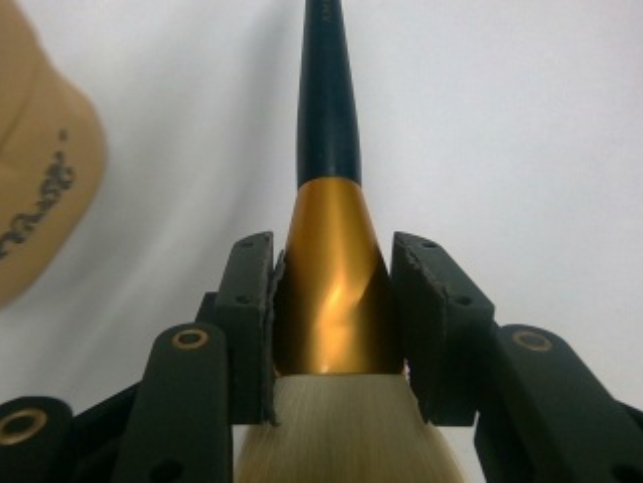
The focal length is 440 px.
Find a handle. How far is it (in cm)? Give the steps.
Location: (328, 111)
Edges: (300, 93), (352, 93)
Span in pixels = 352 - 300 = 52 px
True span ≈ 1.3 cm
Depth = focal length × true span / span in pixels = 440 × 1.3 / 52 = 11.0 cm
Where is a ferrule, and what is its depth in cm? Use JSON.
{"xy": [332, 302], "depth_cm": 8.4}
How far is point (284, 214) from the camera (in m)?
0.165
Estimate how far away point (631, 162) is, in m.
0.185
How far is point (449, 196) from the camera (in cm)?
17.3
